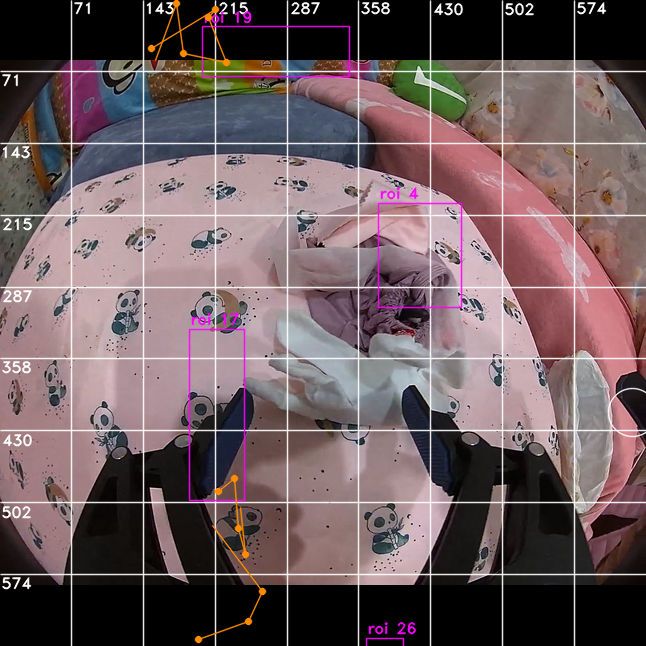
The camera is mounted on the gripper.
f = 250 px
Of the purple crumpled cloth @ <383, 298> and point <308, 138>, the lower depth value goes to the purple crumpled cloth @ <383, 298>.
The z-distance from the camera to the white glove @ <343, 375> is 121 mm.
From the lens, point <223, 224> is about 184 mm away.
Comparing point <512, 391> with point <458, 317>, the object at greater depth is point <512, 391>.
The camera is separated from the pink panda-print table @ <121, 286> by 137 mm.
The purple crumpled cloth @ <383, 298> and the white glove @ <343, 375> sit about 51 mm from each other.
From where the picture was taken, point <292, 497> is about 108 mm away.
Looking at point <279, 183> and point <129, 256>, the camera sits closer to point <129, 256>.
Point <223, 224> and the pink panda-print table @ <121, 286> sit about 100 mm from each other.
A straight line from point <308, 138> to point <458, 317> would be 495 mm long.
